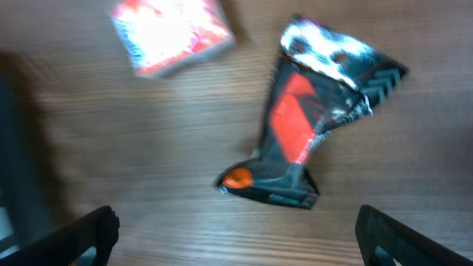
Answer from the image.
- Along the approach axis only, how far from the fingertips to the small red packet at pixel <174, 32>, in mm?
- 104mm.
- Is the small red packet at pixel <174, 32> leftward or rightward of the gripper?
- Left.
